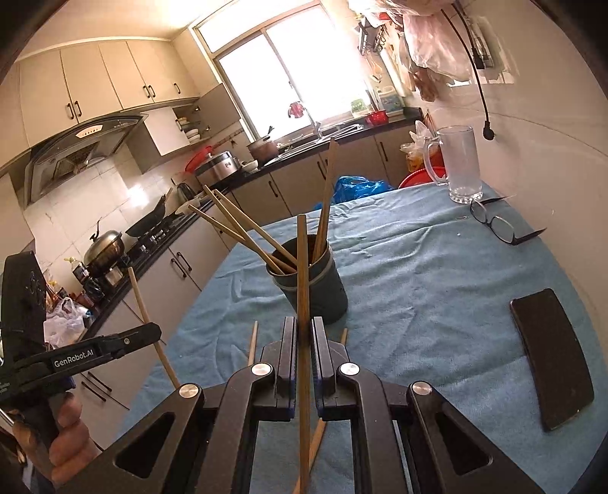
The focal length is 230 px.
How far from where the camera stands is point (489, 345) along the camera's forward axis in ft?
0.566

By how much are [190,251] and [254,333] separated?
105.1cm

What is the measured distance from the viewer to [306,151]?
137.9 centimetres

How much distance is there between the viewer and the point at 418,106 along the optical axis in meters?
1.025

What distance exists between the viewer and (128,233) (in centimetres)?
117.5

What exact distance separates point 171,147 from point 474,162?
186.0 centimetres

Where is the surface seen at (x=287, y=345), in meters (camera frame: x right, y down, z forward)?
(-0.005, 0.036, 0.096)

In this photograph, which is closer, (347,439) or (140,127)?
(347,439)

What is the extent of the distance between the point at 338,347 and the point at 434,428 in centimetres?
5.6

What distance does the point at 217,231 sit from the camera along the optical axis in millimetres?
1472

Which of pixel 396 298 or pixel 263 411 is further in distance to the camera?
pixel 396 298

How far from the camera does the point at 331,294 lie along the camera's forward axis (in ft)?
0.938

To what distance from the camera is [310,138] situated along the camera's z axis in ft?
5.788

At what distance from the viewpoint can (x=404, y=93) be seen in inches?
42.73

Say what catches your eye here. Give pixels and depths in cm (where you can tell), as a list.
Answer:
- phone [551, 365]
- table [418, 274]: 30.4 cm
- holder [315, 289]: 27.1 cm

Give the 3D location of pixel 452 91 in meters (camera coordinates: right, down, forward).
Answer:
(0.545, -0.612, 0.523)

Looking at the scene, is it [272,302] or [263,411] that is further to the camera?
[272,302]

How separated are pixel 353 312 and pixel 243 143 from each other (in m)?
2.082
